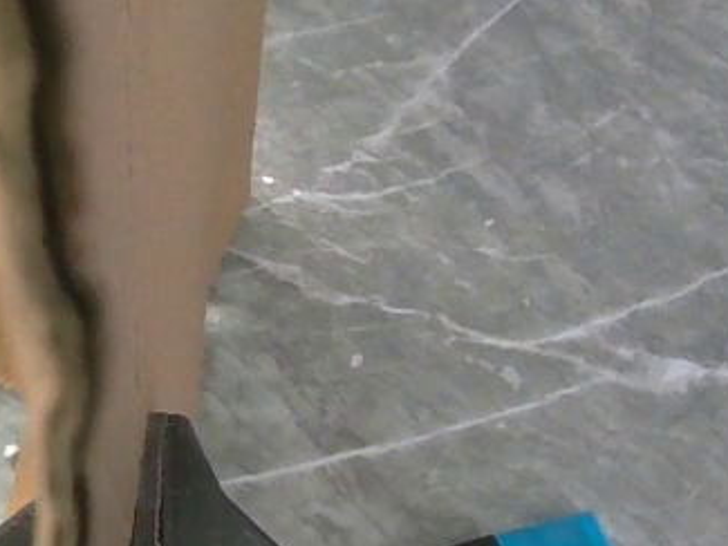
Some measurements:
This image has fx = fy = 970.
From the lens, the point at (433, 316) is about 37 centimeters away.
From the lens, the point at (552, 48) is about 42 centimeters away.
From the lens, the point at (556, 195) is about 39 centimeters away.
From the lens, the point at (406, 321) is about 37 centimeters away.
